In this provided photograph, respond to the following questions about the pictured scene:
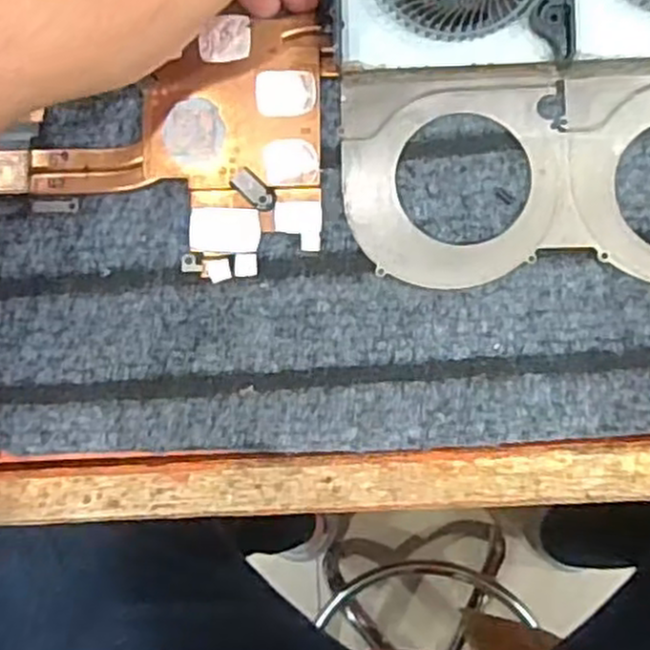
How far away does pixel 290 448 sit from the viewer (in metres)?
0.25

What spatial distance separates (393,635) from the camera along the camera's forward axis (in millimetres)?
1007

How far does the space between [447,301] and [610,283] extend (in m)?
0.05

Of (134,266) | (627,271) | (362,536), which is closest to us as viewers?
(627,271)

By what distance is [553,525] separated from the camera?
0.91 metres

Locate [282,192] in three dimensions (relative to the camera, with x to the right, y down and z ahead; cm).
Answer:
(-1.4, -4.5, 24.3)

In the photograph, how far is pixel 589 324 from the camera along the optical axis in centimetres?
23.4

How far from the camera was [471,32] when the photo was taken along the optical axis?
0.22m

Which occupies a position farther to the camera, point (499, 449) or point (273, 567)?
point (273, 567)

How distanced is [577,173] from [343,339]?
0.300 feet

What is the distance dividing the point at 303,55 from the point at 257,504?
0.15 m

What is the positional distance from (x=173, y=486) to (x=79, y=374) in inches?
1.90

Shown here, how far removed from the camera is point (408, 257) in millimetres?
239

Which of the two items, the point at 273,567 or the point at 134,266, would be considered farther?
the point at 273,567

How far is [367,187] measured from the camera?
240 millimetres

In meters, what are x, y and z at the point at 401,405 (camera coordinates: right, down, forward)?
(0.025, 0.023, 0.242)

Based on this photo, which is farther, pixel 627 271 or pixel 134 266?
pixel 134 266

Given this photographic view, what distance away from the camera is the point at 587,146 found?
0.23 m

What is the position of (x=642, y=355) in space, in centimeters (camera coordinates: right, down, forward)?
(9.8, 0.8, 23.1)

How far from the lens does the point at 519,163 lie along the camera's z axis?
0.769 feet

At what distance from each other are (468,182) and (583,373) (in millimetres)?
69

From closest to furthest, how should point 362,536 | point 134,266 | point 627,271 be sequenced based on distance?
point 627,271, point 134,266, point 362,536

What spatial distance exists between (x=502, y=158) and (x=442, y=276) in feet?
0.14
